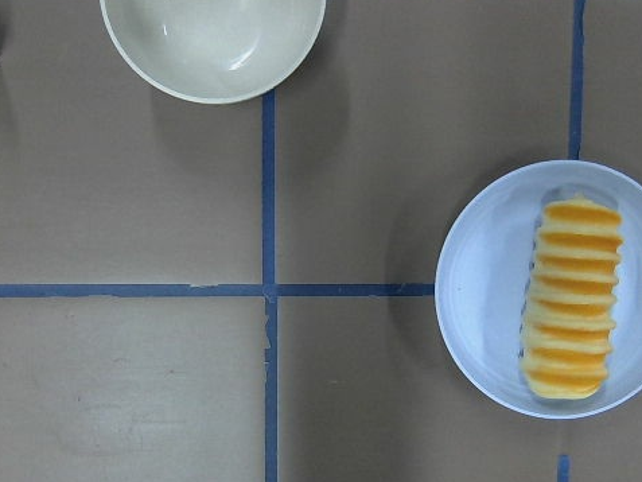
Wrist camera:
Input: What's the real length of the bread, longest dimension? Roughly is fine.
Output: 15 cm
